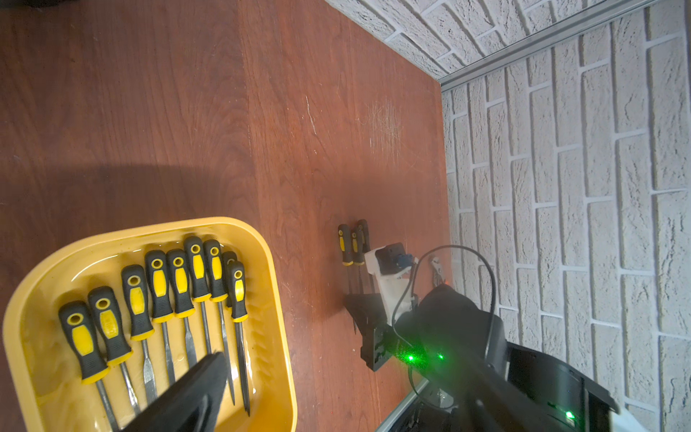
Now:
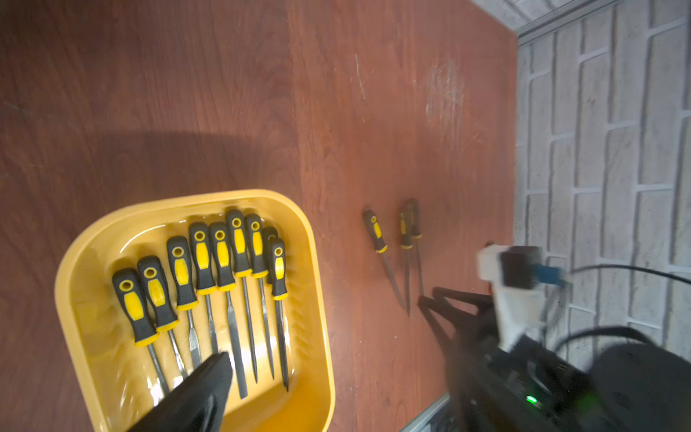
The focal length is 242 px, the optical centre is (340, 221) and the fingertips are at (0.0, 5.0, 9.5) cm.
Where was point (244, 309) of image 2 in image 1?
[203, 334]
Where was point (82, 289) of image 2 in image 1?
[31, 324]
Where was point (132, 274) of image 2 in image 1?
[82, 307]
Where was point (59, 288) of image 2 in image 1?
[8, 325]
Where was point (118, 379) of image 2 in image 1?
[62, 423]
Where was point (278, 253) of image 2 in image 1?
[238, 276]
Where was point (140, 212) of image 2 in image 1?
[94, 244]
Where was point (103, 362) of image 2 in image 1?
[47, 404]
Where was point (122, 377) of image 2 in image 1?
[66, 420]
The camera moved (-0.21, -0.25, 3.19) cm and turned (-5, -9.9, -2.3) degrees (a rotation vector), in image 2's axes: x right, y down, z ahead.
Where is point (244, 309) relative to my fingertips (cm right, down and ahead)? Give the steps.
Match in image 1: (203, 334)
Lens distortion: small, but non-square pixels can throw off triangulation
Depth by eye ~ 25.6 cm
Right of the camera ~ -10.2 cm
Down from the camera ~ 8.7 cm
Offset = (right, down, depth) - fingertips = (-10.2, 8.7, 25.6) - (0.0, 5.0, 9.5) = (-10.2, 3.7, 16.1) cm
Is that point where the fingertips would close? no
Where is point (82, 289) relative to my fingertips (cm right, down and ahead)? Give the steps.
Match in image 1: (31, 324)
Lens distortion: small
Corrected for the turn = (31, 324) rotated by (5, 9.9, 2.3) degrees = (125, 276)
Disparity in x = 125 - 82 = 43 px
Pixels from centre = 125 - 340 = -215 px
Depth = (focal length * move right - pixels from centre * move ahead) / disparity = (242 * (-0.21) - (-215) * 3.19) / 43 = (-50.82 - (-685.85)) / 43 = 635.03 / 43 = 14.8 cm
Right of the camera ~ -15.9 cm
Down from the camera ~ 3.9 cm
Offset = (right, down, depth) - fingertips = (-15.9, 3.9, 14.8) - (0.0, 5.0, 9.5) = (-15.9, -1.1, 5.3) cm
Is that point where the fingertips would close? no
